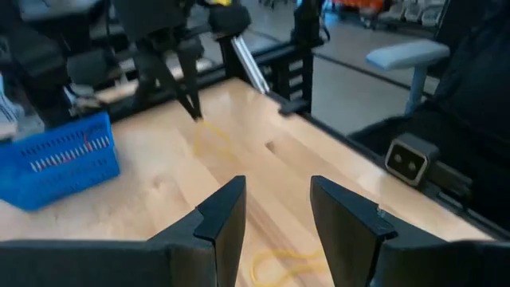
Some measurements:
Compute the lateral displacement of the blue basket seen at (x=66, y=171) from the center of the fingertips.
[a] left: 0.263 meters
[b] right: 0.263 meters
-> a
Approach-axis distance from fingertips to the blue basket, please.
[a] 0.209 meters
[b] 0.125 meters
[c] 0.350 meters
-> a
